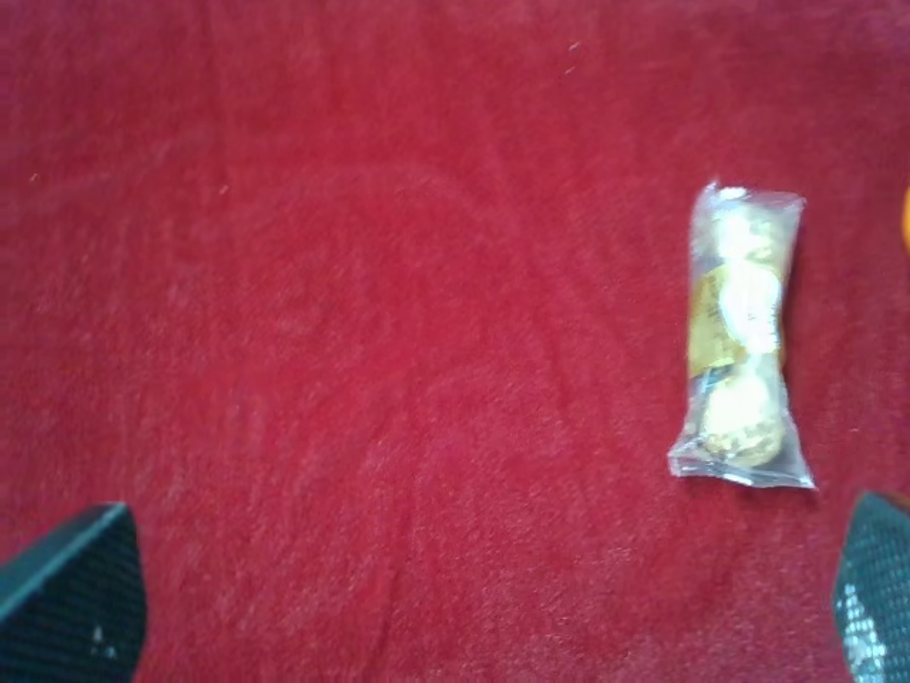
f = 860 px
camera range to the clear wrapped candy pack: 33.3 cm
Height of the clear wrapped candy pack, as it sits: 3.9 cm
